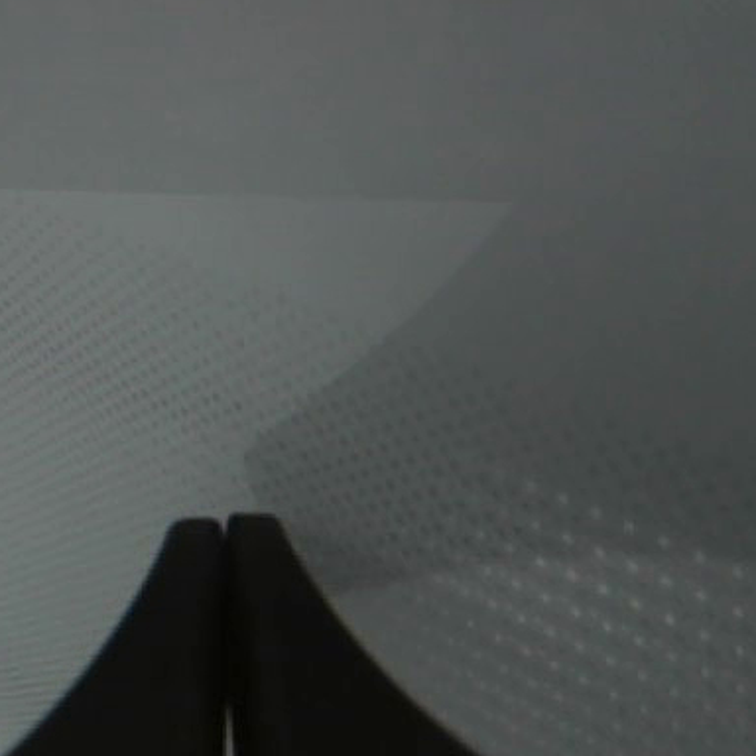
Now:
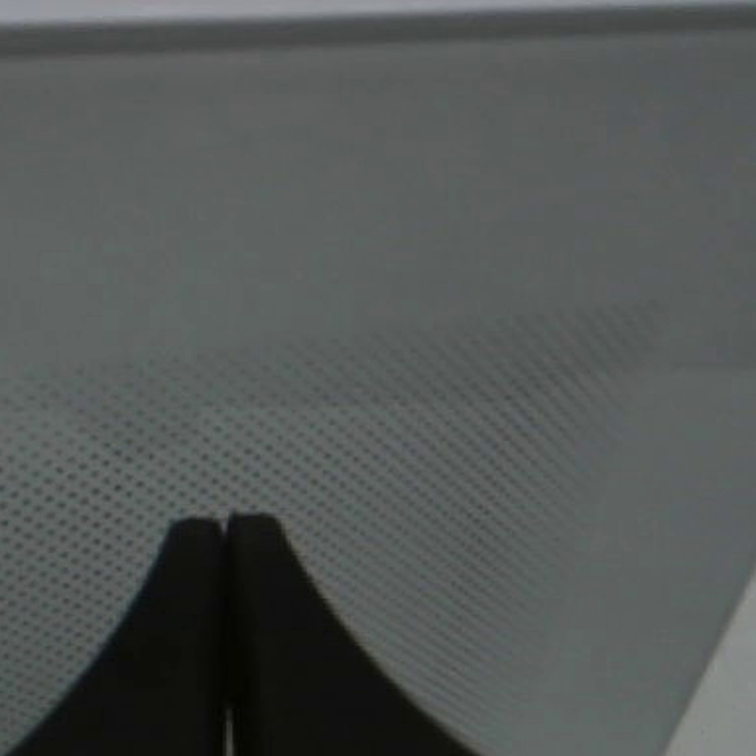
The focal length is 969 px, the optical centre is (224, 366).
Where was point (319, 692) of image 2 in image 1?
on the gripper
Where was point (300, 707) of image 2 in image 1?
on the gripper
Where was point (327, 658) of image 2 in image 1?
on the gripper
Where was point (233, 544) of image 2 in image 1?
on the gripper
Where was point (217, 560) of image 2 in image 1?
on the gripper
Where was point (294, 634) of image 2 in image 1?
on the gripper
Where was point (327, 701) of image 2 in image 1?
on the gripper
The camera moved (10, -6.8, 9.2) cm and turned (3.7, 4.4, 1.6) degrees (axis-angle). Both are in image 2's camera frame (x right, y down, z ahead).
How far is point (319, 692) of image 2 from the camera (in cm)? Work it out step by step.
In image 1: it moves with the camera, so can't triangulate
Estimated depth: about 8.0 cm
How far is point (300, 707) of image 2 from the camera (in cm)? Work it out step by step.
In image 1: it moves with the camera, so can't triangulate
Estimated depth: about 7.8 cm
